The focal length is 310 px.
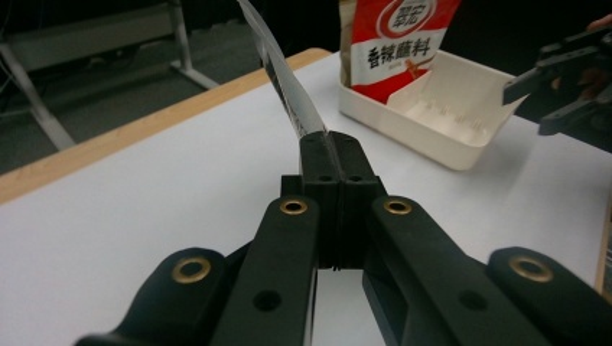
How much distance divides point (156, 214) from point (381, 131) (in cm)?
31.4

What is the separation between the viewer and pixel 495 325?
4.5 centimetres

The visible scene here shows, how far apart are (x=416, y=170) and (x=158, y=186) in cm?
32.0

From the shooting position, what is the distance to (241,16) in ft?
8.388

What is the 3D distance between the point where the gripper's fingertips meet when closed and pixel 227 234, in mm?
233

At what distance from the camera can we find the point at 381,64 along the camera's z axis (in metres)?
0.444

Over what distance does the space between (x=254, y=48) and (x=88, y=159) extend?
2.051 m

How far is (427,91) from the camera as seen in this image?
1.682 ft

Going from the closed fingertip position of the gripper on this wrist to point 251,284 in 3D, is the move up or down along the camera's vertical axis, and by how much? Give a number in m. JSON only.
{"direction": "down", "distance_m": 0.024}

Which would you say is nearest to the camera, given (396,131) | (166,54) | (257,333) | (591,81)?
(257,333)

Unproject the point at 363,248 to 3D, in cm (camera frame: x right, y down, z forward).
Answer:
(1.7, 2.2, 9.2)

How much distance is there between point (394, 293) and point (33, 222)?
0.376 meters

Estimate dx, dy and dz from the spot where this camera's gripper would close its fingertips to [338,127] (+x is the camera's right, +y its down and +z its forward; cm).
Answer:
(4.4, -6.4, 36.2)

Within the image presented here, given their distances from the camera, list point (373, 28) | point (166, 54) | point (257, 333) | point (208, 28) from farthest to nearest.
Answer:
point (208, 28) → point (166, 54) → point (373, 28) → point (257, 333)

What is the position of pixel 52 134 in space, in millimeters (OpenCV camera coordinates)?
(-1113, -170, 1365)

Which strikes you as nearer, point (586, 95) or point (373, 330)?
point (373, 330)

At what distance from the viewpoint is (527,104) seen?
552mm

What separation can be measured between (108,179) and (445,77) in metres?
0.487

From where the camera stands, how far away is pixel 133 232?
0.311 m

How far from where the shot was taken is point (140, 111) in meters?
1.593

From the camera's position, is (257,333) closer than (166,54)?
Yes

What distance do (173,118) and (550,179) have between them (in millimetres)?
537

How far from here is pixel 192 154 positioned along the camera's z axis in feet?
1.310

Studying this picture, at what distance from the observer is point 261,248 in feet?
0.206

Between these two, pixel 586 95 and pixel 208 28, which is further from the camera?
pixel 208 28

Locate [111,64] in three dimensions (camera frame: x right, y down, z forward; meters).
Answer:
(-1.198, -0.676, 1.921)

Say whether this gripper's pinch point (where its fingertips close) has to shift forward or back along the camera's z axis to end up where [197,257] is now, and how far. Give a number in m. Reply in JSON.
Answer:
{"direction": "back", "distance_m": 0.046}
